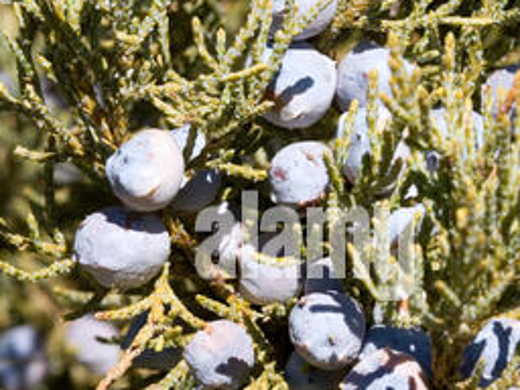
(1) what depth is the juniper cone at 120,246 at
I need it in inches.
Solution: 5.9
(2) I want to know how far point 350,208 is from the juniper cone at 120,246. I need it in inches.
Solution: 1.0
(3) Estimate depth: point 451,368. I need it in inches.
Solution: 5.8
(4) does point 210,189 sit further than 4.2 in away from the lens
Solution: Yes.
